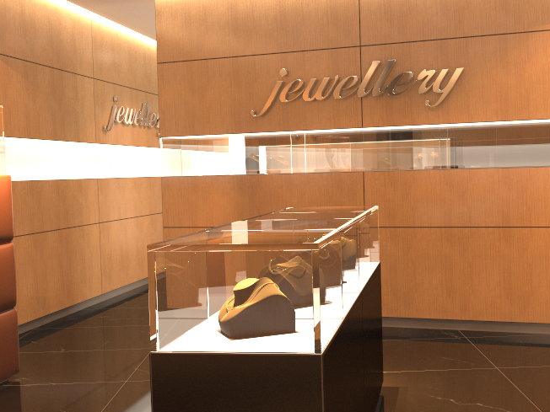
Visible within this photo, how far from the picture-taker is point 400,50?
666cm

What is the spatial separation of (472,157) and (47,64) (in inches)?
171

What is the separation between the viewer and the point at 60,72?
7.97 m

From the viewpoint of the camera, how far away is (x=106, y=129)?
29.3 ft

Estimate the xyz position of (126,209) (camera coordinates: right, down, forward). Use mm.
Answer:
(-1862, 42, 9531)

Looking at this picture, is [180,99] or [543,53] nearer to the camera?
[543,53]

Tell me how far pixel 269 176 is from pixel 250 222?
359 centimetres

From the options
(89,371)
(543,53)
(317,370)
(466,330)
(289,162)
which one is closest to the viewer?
(317,370)

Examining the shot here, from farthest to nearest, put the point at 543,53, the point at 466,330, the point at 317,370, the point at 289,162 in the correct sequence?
the point at 289,162 > the point at 466,330 > the point at 543,53 > the point at 317,370

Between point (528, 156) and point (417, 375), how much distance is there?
2.25m

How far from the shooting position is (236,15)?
23.9 ft

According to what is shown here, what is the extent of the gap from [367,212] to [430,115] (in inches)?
107

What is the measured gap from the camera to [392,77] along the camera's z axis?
670 centimetres

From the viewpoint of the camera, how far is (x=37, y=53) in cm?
754

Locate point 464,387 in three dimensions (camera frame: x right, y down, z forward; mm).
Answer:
(1254, 1207, 4891)

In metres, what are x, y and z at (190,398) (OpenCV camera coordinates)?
(-0.29, 0.66, 2.60)

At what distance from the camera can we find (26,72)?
7.34m

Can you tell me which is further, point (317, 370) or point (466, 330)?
point (466, 330)

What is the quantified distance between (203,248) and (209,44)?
5159mm

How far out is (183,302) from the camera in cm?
260

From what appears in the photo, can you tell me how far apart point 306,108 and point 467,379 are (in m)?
3.06

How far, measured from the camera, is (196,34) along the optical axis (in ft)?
24.5
